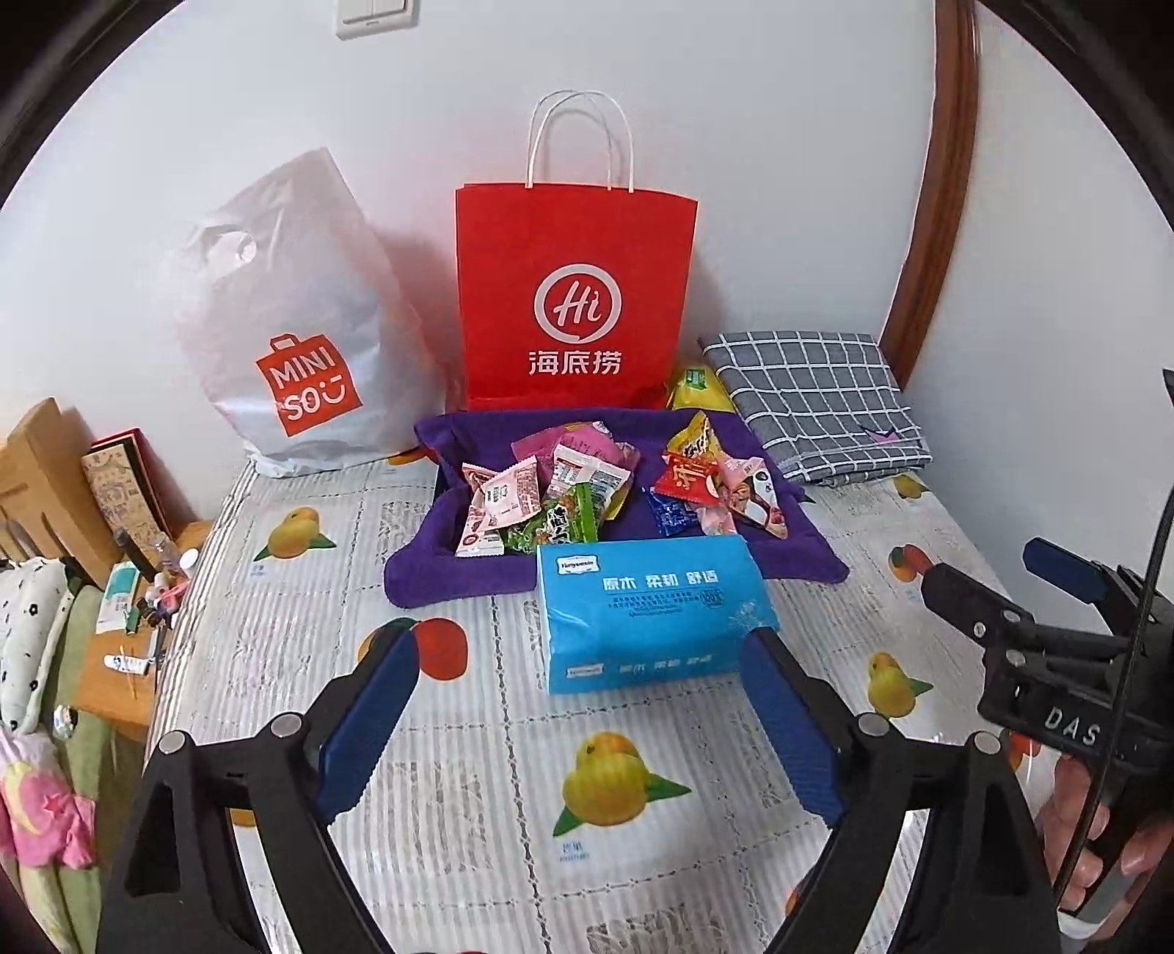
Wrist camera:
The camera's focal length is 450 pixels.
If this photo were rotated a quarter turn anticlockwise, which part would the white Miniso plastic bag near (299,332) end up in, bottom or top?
Bottom.

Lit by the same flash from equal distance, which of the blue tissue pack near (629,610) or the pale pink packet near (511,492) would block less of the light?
The pale pink packet.

